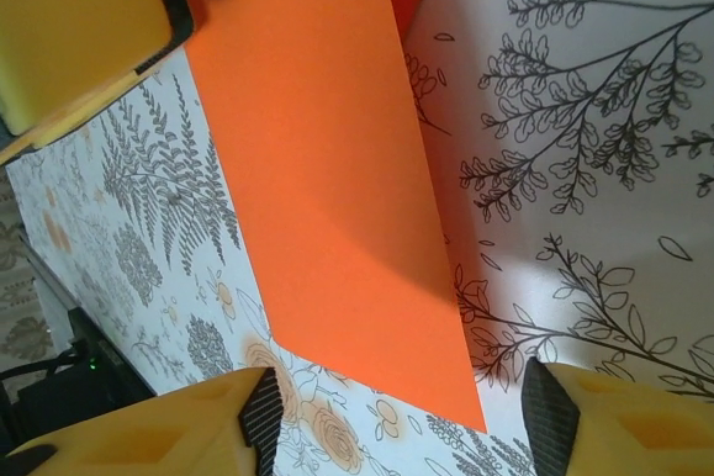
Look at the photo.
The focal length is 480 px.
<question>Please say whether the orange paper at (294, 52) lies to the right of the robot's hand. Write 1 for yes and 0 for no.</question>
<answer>0</answer>
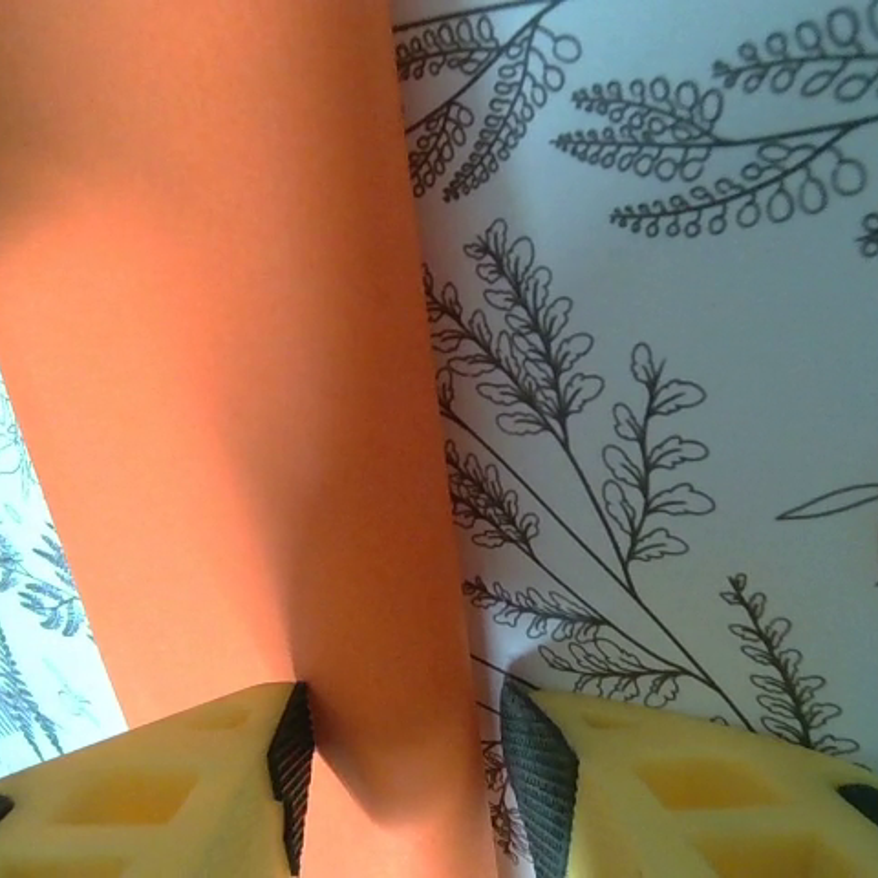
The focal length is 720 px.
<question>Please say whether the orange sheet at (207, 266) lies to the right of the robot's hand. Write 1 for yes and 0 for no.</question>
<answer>0</answer>
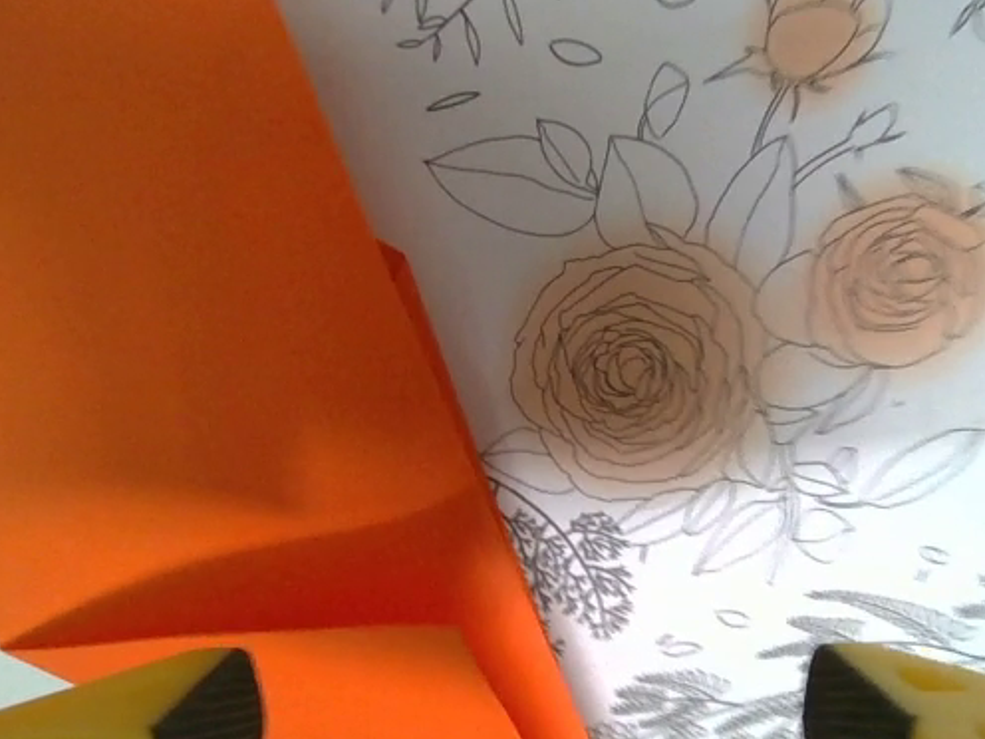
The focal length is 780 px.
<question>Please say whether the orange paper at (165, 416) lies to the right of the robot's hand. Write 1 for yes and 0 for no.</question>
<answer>0</answer>
